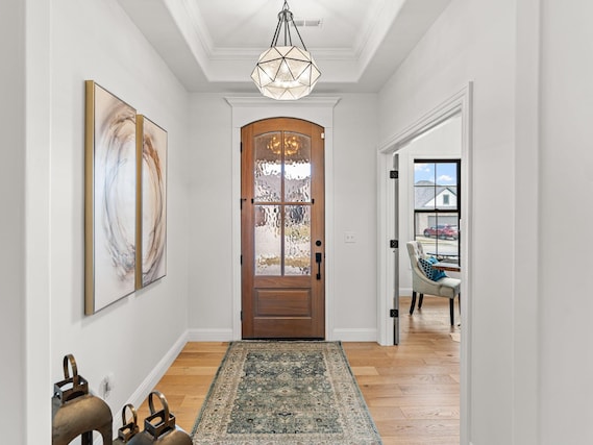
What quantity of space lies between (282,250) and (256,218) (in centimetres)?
44

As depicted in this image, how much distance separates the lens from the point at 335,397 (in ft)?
8.65

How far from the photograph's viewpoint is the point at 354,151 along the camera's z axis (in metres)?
3.89

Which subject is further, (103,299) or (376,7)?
(376,7)

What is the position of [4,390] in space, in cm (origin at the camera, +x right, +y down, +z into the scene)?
(-54, 31, 65)

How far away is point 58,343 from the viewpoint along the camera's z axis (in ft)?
5.13

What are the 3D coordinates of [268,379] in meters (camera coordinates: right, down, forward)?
(-0.23, 1.26, 2.90)

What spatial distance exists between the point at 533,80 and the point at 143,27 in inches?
95.6

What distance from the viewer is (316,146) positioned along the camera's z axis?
388 cm

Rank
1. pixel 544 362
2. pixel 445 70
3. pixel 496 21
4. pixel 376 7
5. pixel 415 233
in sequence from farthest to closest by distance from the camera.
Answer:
pixel 415 233 > pixel 376 7 > pixel 445 70 > pixel 496 21 > pixel 544 362

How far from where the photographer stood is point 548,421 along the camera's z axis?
0.85m

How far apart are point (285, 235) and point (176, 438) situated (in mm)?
2786

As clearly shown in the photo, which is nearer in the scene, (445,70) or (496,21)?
(496,21)

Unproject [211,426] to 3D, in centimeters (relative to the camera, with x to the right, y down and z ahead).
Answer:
(-54, 128, 226)

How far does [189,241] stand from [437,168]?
4330mm

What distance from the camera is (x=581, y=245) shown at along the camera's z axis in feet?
2.64

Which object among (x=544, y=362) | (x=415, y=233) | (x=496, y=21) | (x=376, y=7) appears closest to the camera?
(x=544, y=362)

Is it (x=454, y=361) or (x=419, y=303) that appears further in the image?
(x=419, y=303)

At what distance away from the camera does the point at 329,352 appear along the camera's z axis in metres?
3.53

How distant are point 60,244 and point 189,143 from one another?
94.6 inches

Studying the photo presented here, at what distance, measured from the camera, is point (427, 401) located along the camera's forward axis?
262 cm

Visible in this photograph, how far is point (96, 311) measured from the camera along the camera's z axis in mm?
1837

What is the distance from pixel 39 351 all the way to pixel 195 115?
3476 millimetres
